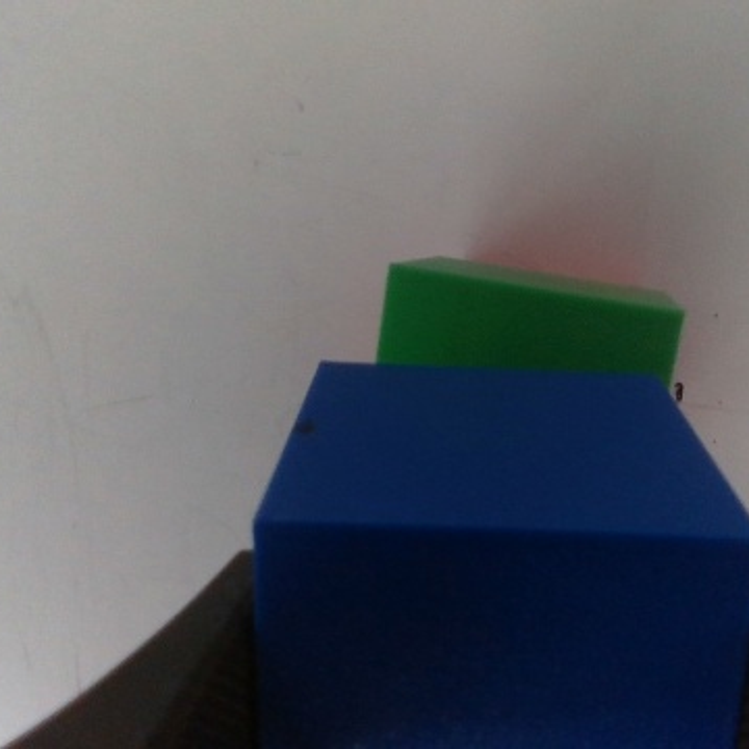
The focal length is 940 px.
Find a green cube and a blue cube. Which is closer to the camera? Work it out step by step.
Green cube: at (529, 323), depth ~ 17.7 cm
Blue cube: at (510, 544), depth ~ 10.1 cm
Compare the depths: 10.1 < 17.7
Answer: blue cube
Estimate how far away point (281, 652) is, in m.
0.10
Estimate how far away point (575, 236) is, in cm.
24.8
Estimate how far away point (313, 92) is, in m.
0.24
